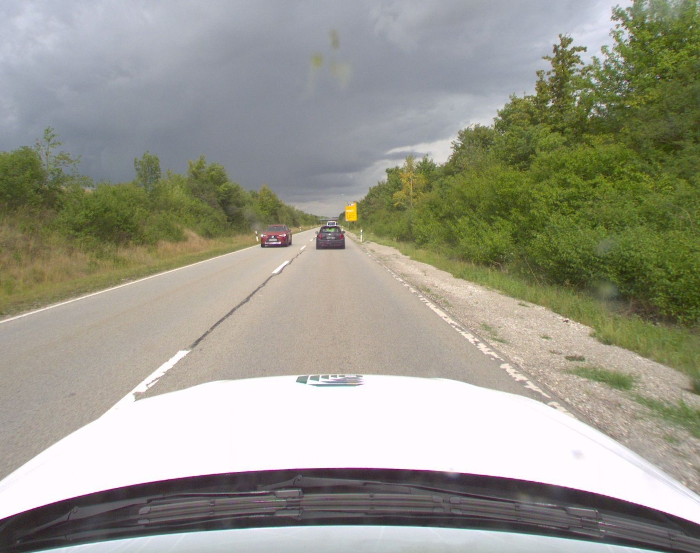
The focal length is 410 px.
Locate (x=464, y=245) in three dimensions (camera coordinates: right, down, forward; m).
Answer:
(4.45, -1.28, 16.49)

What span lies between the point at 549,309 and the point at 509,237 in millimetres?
5326

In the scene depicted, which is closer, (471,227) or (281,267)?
(281,267)

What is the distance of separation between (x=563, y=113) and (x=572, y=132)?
1227 mm

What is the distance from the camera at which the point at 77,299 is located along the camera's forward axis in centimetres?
852

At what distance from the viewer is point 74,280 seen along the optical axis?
40.7 feet

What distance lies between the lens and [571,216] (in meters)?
10.6

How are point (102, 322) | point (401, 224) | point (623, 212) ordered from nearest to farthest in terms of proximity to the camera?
point (102, 322) < point (623, 212) < point (401, 224)

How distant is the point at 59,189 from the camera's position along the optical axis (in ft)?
57.3

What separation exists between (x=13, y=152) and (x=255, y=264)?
1374cm

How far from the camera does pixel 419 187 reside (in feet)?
137

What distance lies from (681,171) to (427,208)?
56.6 ft

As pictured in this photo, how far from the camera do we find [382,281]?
1055 centimetres

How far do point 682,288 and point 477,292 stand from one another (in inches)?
144

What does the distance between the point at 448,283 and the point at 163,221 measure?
65.5 ft

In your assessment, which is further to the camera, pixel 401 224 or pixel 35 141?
pixel 401 224

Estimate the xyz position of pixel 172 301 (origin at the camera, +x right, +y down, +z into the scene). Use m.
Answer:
(-3.62, 0.48, 8.17)

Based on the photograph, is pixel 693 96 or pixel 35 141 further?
pixel 35 141

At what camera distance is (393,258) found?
1798cm

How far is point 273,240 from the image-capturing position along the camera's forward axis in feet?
91.8

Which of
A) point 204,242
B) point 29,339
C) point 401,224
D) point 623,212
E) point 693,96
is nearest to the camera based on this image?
point 29,339

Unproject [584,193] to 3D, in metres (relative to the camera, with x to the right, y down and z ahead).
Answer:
(6.02, -2.15, 10.78)

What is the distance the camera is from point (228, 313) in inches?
274
